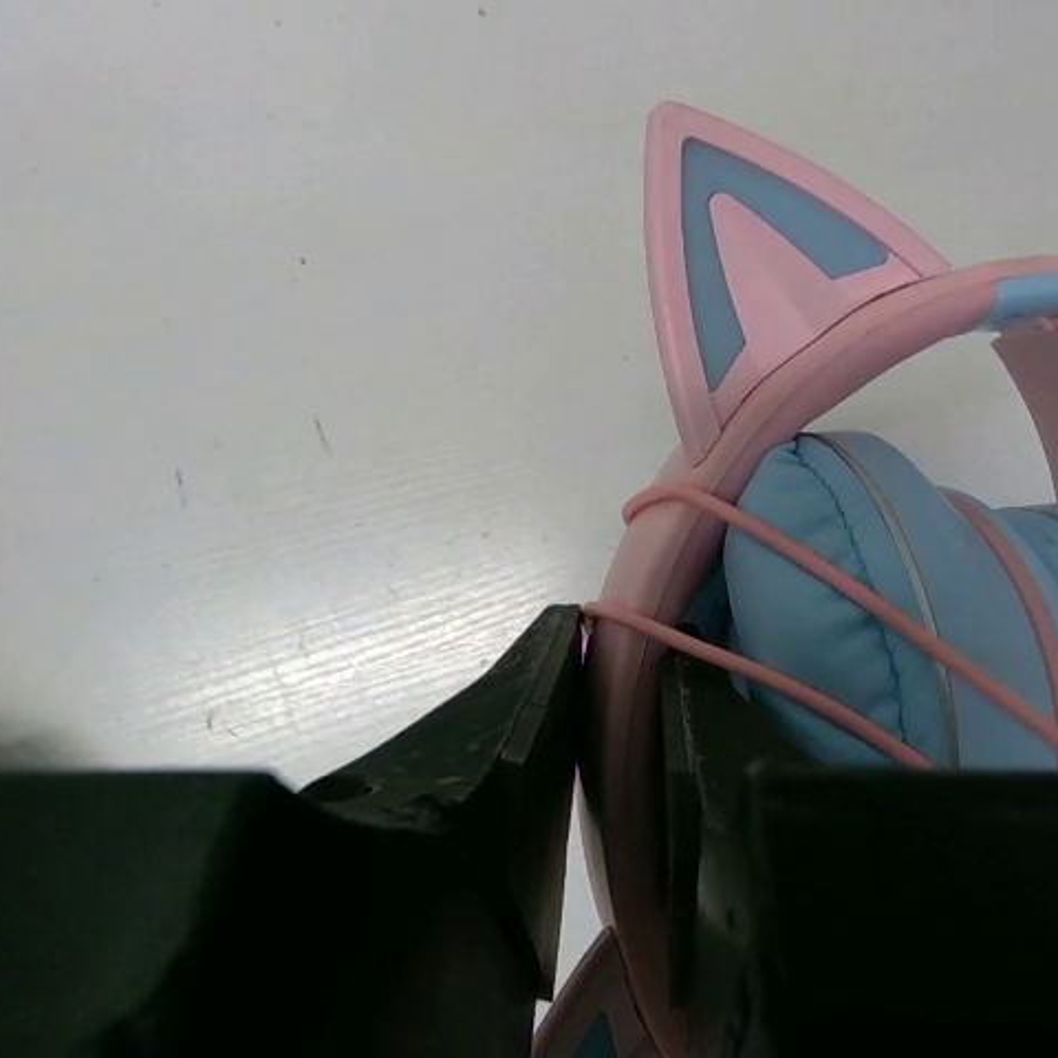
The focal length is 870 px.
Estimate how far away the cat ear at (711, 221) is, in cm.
12.7
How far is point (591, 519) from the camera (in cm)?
38.7
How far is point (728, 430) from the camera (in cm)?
12.6
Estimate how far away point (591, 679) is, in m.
0.13
